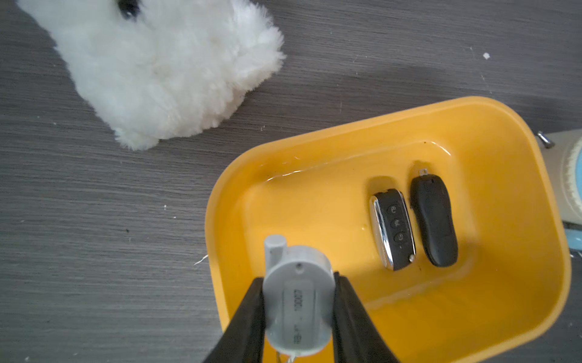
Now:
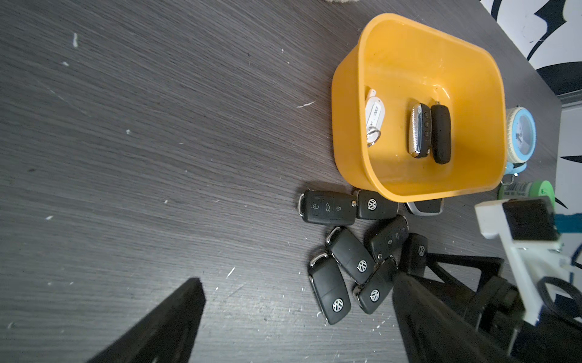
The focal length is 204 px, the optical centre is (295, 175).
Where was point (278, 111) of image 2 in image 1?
[173, 280]
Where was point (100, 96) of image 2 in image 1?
out of view
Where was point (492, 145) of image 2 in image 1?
[532, 237]
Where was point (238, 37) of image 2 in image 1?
[113, 217]
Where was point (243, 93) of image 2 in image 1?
[129, 276]
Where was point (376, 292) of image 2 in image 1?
out of view
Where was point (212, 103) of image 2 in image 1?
[98, 301]
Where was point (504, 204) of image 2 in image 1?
moved
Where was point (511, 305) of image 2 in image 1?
moved
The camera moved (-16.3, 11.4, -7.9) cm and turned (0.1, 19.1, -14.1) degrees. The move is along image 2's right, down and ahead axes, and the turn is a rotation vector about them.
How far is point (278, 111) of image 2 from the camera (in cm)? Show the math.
Same point in image 1: (173, 280)
Lens distortion: small, but non-square pixels can throw off triangulation
Depth ≈ 21.2 cm
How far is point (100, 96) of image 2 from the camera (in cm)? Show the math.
Same point in image 1: out of view, so can't triangulate
Depth ≈ 15.5 cm
